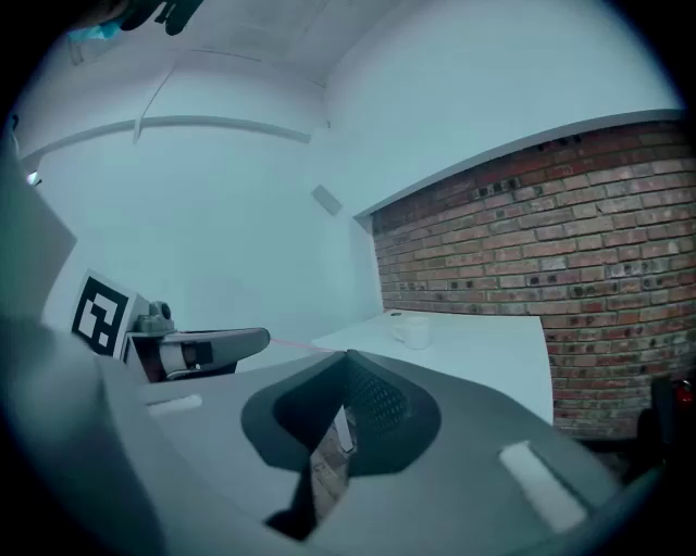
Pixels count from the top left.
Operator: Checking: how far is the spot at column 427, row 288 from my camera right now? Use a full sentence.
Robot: The spot at column 427, row 288 lies at roughly 85.5 cm from the camera.
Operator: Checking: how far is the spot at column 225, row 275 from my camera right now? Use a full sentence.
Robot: The spot at column 225, row 275 lies at roughly 73.3 cm from the camera.
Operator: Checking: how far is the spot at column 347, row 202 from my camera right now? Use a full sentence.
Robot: The spot at column 347, row 202 lies at roughly 102.4 cm from the camera.
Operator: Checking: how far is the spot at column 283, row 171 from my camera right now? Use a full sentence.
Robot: The spot at column 283, row 171 lies at roughly 92.7 cm from the camera.
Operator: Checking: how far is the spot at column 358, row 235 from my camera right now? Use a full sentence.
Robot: The spot at column 358, row 235 lies at roughly 107.6 cm from the camera.
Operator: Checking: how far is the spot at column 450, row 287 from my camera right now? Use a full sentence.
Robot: The spot at column 450, row 287 lies at roughly 75.1 cm from the camera.
